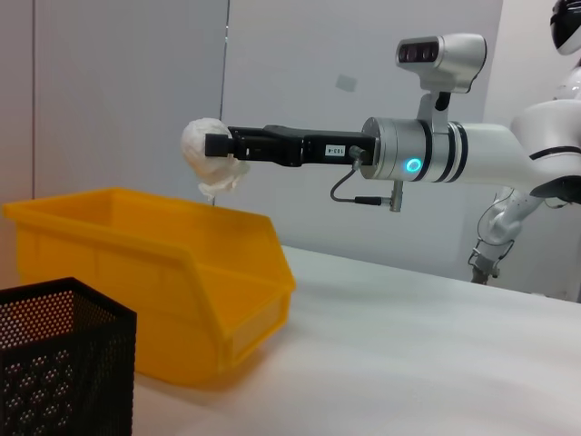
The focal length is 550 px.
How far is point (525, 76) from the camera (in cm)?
227.5
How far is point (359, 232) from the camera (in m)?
0.880
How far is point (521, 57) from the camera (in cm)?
226.8
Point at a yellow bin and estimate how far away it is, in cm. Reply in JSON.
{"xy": [164, 261], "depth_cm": 40.9}
